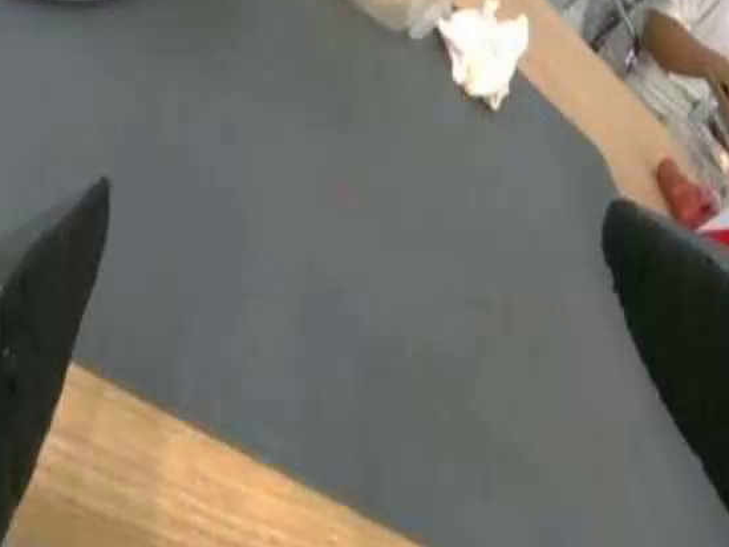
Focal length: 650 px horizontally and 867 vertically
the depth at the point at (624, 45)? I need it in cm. Around 209.6 cm
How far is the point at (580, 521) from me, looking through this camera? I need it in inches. Around 12.3 in
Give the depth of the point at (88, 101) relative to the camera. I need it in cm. Around 21.6 cm
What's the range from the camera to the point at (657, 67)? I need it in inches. Around 76.1 in
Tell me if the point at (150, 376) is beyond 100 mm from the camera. Yep
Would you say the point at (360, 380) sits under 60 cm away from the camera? Yep
